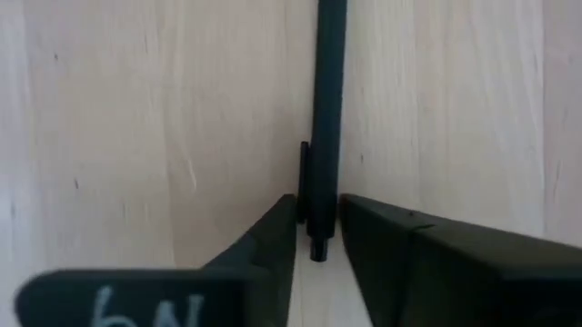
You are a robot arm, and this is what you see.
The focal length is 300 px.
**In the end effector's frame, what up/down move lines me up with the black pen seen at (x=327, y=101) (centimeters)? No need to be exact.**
up: 4

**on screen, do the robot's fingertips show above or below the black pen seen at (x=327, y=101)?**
below

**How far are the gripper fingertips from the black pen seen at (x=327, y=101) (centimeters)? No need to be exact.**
4

